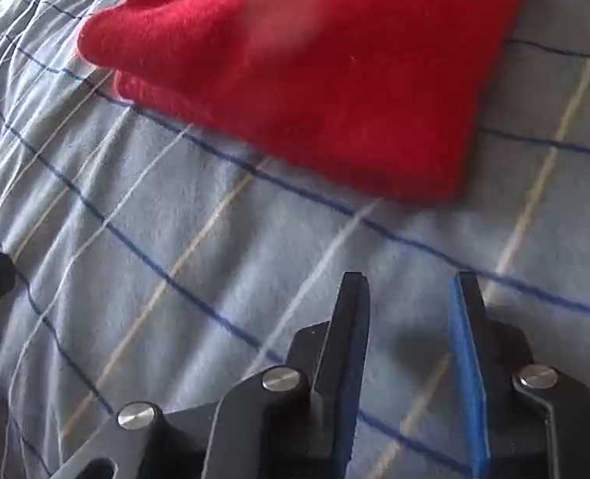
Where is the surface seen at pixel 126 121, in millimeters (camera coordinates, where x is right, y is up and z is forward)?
(-86, 55, 223)

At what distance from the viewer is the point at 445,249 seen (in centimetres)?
13.0

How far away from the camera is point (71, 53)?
28.5cm

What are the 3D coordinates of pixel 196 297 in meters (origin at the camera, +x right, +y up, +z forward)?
(-0.033, -0.020, 0.157)

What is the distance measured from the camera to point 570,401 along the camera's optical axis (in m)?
0.06

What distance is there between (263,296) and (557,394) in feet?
0.31

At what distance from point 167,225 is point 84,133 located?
9.9cm

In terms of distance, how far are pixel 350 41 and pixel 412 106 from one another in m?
0.03

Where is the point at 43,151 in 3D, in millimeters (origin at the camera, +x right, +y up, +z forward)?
(-146, 43, 242)

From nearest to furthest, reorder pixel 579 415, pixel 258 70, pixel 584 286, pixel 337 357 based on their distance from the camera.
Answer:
pixel 579 415 < pixel 337 357 < pixel 584 286 < pixel 258 70

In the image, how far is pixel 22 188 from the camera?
0.766 feet

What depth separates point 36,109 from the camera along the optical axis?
0.27m

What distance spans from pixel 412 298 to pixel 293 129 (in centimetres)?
6.7

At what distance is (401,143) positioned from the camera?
0.14 m

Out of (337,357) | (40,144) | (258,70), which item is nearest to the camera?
(337,357)

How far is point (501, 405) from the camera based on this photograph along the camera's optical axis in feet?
0.23

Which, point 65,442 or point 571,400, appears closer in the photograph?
point 571,400

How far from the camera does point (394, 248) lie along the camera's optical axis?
13.7 centimetres

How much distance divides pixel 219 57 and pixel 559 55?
0.417 feet

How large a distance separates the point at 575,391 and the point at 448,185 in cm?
8.2

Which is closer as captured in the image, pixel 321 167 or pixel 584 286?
pixel 584 286

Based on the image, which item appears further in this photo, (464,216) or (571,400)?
(464,216)

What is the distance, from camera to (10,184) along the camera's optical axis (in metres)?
0.24
